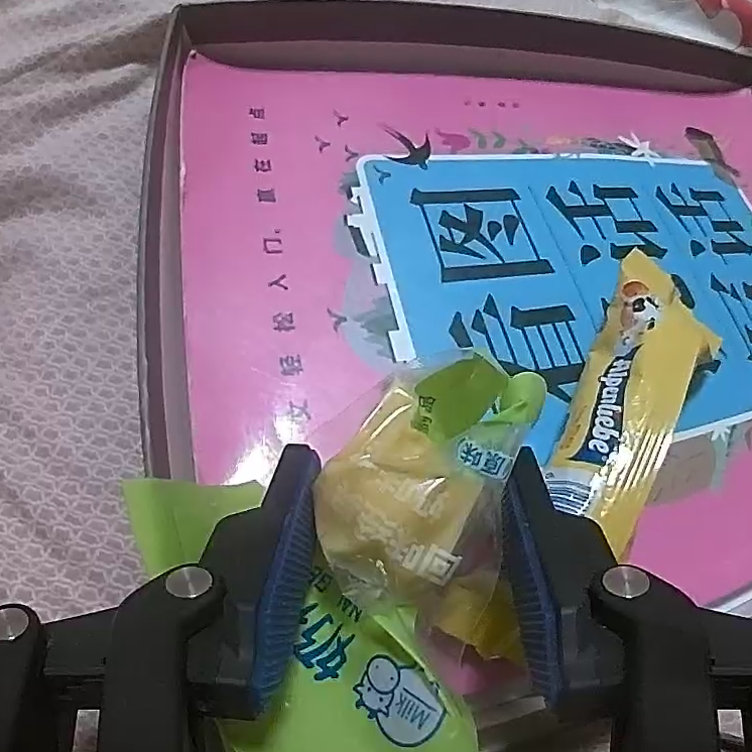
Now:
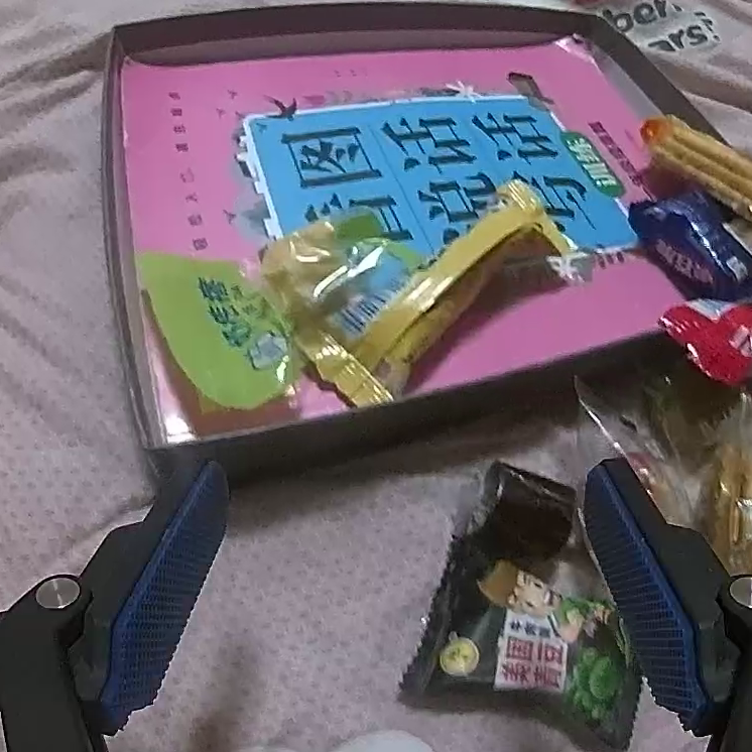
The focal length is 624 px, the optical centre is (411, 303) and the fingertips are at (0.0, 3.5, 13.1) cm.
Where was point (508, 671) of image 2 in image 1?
out of view
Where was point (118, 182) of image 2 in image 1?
[166, 243]
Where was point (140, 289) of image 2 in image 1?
[190, 435]
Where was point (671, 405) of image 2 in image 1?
out of view
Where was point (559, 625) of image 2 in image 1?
out of view
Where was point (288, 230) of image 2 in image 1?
[426, 353]
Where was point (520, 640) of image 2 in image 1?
out of view
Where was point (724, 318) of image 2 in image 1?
out of view
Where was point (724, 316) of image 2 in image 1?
out of view
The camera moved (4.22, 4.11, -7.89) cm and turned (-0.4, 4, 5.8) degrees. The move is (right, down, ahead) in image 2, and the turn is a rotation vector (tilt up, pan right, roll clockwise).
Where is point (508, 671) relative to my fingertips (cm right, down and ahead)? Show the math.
Match in image 1: out of view, so can't triangulate
Depth by eye ≈ 14.7 cm
Right of the camera ≈ 2.6 cm
Down from the camera ≈ 10.0 cm
Offset = (right, down, depth) - fingertips = (2.6, 10.0, 14.7) - (0.0, 3.5, 13.1) = (2.6, 6.5, 1.6) cm
Between the fingers? no
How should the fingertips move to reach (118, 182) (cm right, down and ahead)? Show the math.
Match in image 1: (166, 243)
Lens distortion: too large to triangulate
Depth by eye ≈ 22.3 cm
Right of the camera ≈ -11.5 cm
Down from the camera ≈ -4.8 cm
Offset = (right, down, depth) - fingertips = (-11.5, -4.8, 22.3) - (0.0, 3.5, 13.1) = (-11.5, -8.3, 9.2) cm
Between the fingers? no
